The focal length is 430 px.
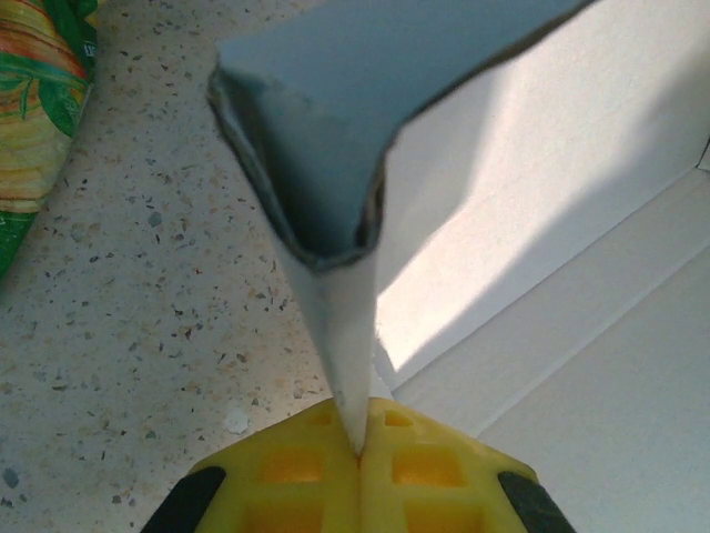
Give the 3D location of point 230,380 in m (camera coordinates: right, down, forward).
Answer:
(-0.041, 0.037, 0.140)

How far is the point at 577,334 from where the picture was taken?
163 mm

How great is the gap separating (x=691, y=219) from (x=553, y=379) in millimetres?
96

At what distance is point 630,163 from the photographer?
0.155m

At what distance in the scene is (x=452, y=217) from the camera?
113mm

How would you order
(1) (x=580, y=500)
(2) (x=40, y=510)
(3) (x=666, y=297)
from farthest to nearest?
(3) (x=666, y=297) > (1) (x=580, y=500) > (2) (x=40, y=510)

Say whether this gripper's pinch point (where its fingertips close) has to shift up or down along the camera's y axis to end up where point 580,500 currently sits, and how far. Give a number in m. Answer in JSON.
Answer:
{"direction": "down", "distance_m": 0.046}

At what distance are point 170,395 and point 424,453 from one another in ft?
0.315

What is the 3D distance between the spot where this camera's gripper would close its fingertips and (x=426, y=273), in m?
0.048

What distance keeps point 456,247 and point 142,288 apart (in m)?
0.100

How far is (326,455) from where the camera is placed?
0.225ft

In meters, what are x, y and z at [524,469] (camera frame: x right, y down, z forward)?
(0.025, 0.030, 0.064)

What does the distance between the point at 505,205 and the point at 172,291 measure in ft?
0.353

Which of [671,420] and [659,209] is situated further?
[659,209]

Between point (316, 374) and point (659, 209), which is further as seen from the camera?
point (659, 209)

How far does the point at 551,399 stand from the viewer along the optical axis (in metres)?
0.155

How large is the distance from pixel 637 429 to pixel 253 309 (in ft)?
0.468

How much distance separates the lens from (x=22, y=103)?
11.9 centimetres

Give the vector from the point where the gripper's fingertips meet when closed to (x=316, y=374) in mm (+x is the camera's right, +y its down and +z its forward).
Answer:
(-14, 3, 53)

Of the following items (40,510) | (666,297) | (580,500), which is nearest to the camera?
(40,510)

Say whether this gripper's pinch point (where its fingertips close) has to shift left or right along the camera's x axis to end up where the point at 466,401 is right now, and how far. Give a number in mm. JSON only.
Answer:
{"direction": "right", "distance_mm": 38}

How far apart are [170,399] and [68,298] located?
0.147 ft

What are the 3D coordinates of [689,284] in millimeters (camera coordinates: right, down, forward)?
(135, 8, 172)

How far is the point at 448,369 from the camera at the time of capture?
6.09 inches

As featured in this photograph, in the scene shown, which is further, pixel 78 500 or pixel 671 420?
pixel 671 420

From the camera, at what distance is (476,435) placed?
14.8cm

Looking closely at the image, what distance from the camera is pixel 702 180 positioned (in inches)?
7.30
